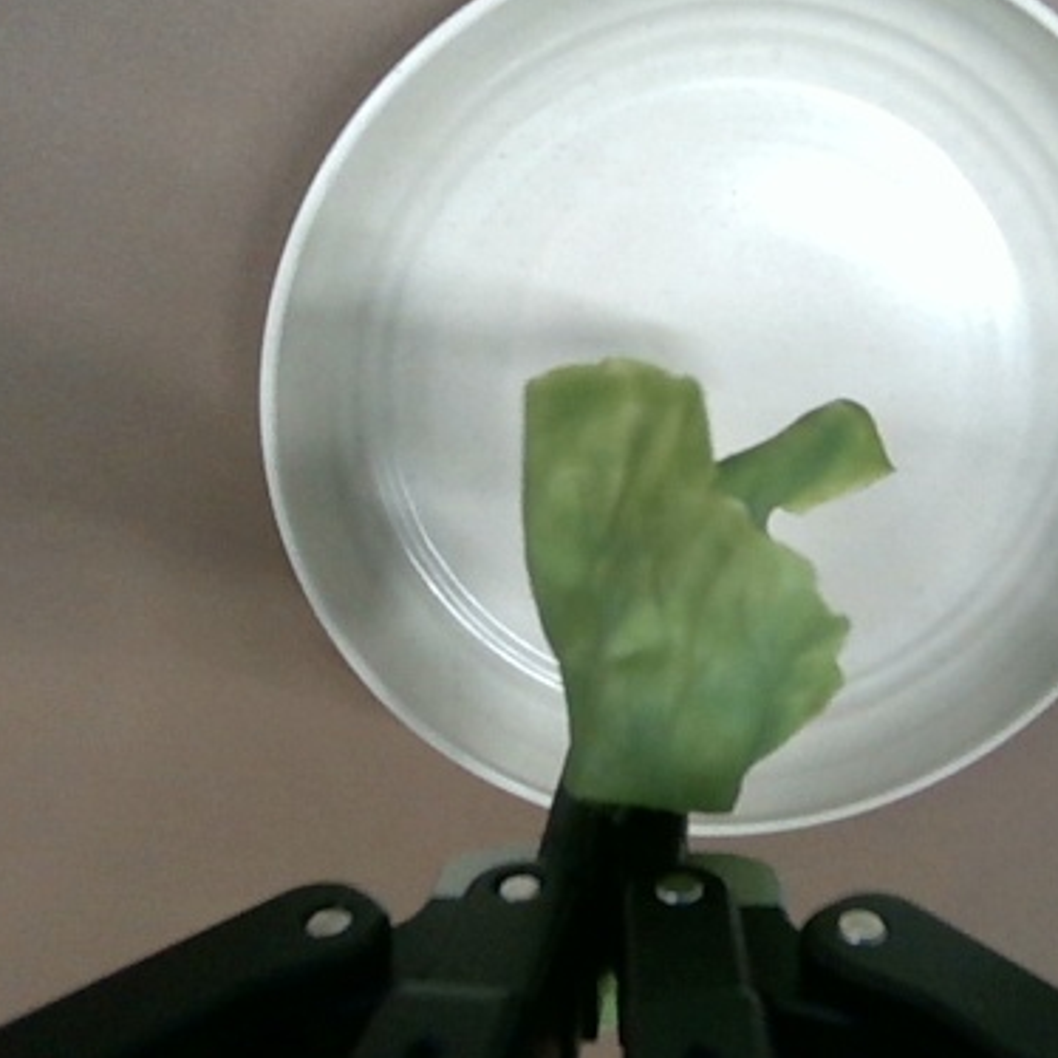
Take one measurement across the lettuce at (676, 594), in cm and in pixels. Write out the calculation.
Physical size ≈ 5.2 cm
Opposite edges: (636, 803), (709, 425)
Apparent size = √((709 − 636)² + (803 − 425)²) = 385 px
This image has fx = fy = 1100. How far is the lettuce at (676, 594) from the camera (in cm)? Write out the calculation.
Distance from the camera = focal length × physical size ÷ apparent size = 1100 × 5.2 ÷ 385 = 14.9 cm
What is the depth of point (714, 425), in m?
0.242
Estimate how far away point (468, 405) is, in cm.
23.3
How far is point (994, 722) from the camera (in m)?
0.252
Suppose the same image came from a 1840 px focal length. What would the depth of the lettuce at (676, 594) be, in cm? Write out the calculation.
Distance from the camera = focal length × physical size ÷ apparent size = 1840 × 5.2 ÷ 385 = 24.9 cm
